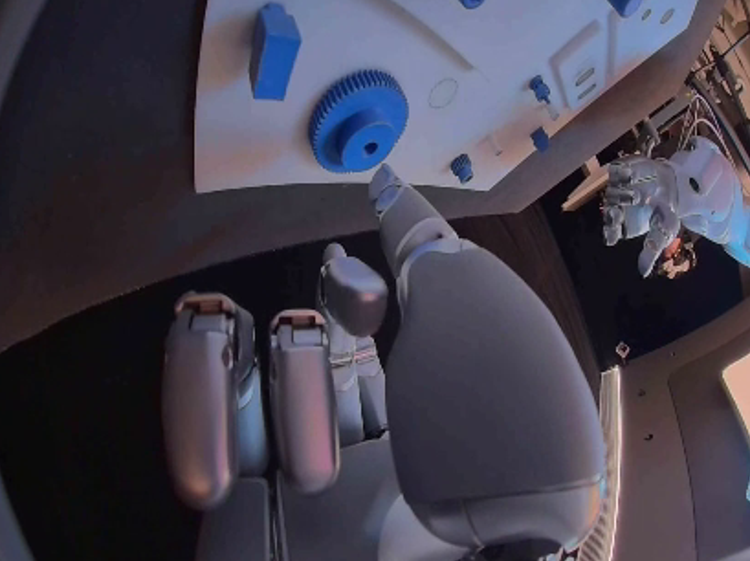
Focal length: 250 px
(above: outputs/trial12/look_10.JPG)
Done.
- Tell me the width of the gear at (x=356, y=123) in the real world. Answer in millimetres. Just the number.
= 57
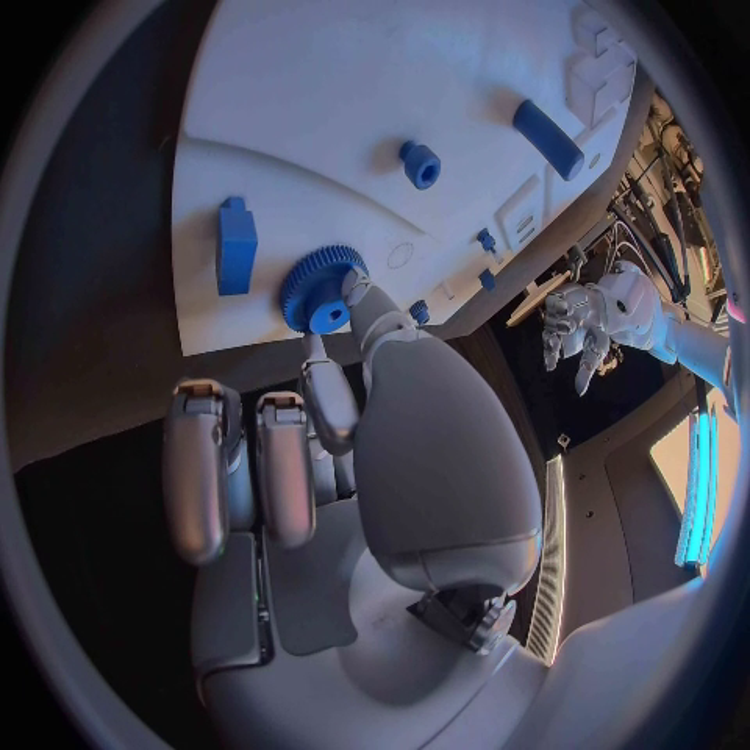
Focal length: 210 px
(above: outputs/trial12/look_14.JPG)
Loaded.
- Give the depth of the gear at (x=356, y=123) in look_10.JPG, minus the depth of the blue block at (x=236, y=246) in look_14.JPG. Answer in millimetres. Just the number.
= 62
